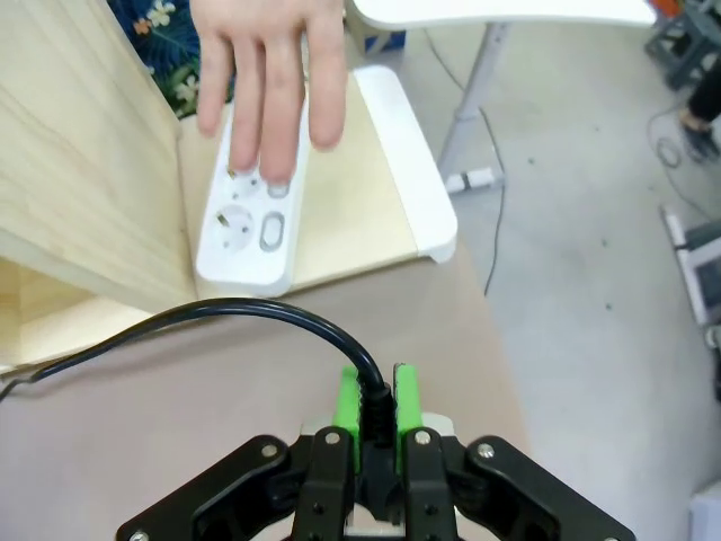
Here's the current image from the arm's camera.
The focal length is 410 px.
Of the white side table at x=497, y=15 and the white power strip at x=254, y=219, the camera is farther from the white side table.
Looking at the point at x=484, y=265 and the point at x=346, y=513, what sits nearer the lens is the point at x=346, y=513.
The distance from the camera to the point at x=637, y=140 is 148 centimetres.
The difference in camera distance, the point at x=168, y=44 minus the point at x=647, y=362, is -84 centimetres.
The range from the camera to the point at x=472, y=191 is 138 centimetres.
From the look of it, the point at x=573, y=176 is 141 centimetres from the camera.
